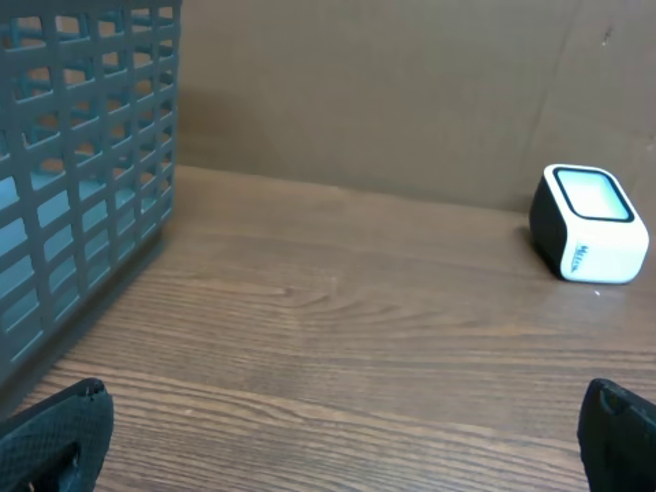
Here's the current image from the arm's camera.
Report the distance the white barcode scanner lies ahead of the fingertips along the gripper's heading. Give it in mm. 332
How much do the fingers need to go left or right to get in line with the white barcode scanner in mm? Positive means right. 253
